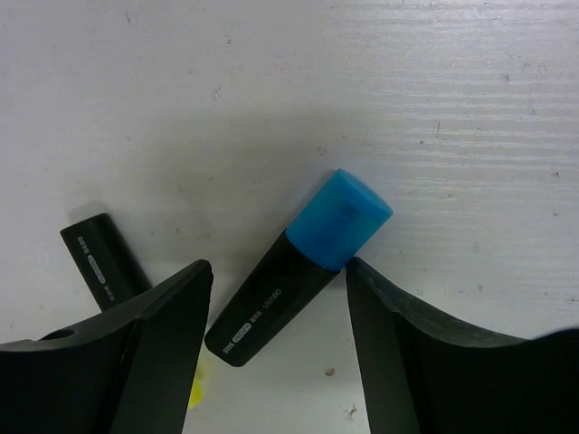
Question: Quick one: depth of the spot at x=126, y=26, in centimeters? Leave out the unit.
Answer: 13.0

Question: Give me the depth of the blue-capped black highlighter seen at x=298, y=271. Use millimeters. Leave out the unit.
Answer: 137

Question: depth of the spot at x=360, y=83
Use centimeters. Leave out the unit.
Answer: 12.3

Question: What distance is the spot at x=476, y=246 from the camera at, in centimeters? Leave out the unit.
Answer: 13.7

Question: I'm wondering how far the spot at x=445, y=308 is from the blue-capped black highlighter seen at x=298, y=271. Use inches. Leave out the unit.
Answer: 2.6

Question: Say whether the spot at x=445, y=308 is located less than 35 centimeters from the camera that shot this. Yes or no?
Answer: Yes

